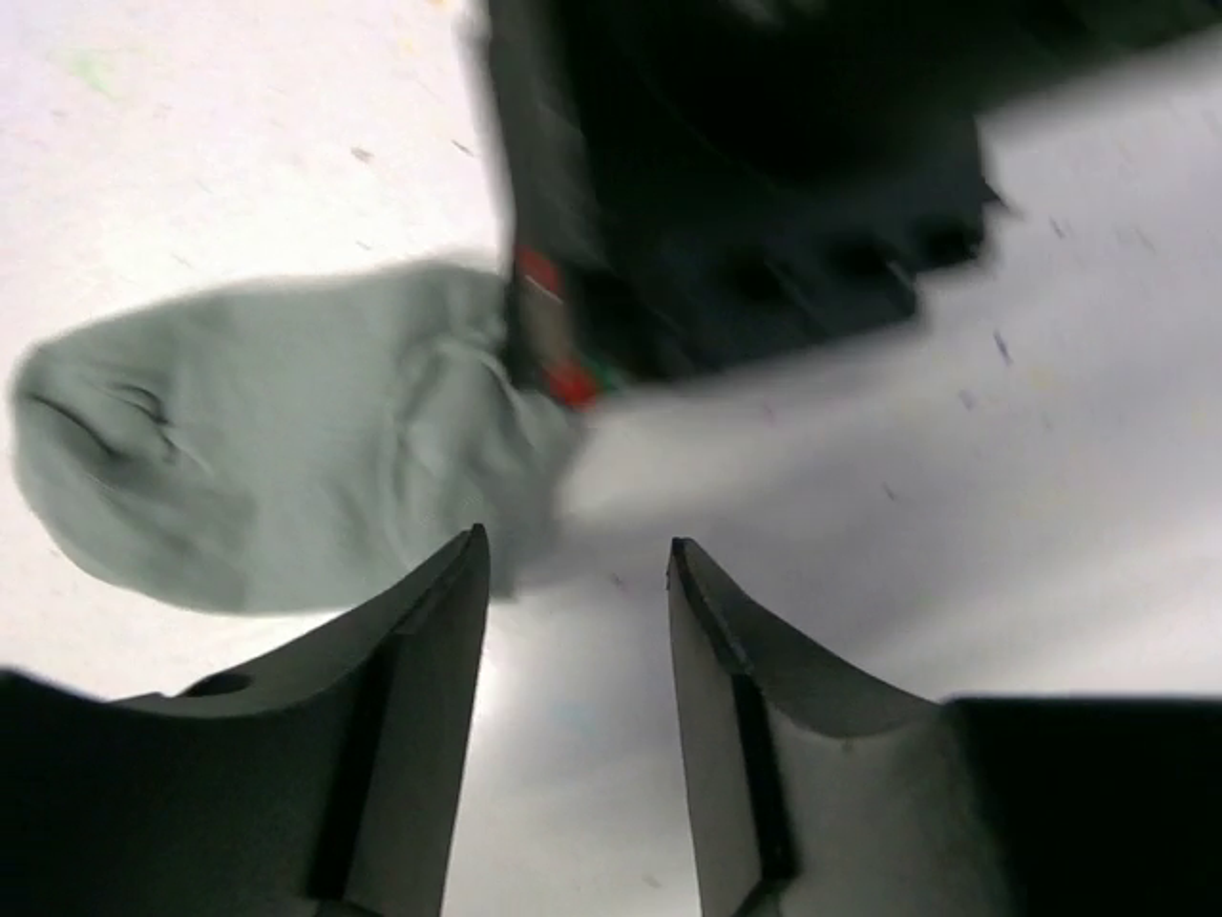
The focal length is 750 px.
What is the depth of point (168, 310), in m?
0.192
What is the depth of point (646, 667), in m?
0.196
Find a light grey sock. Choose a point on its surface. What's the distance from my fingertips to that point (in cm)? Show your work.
Where the fingertips would meet: at (578, 552), depth ~ 14.9 cm
Light grey sock: at (260, 447), depth ~ 19.4 cm
Ahead = object depth - fingertip depth = 19.4 - 14.9 = 4.5 cm
Right of the fingertips ~ -8.5 cm
Down from the fingertips ~ -2.2 cm
Distance = sqrt(ahead**2 + right**2 + down**2) = sqrt(4.5**2 + (-8.5)**2 + (-2.2)**2) = 9.9 cm
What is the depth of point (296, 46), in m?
0.190
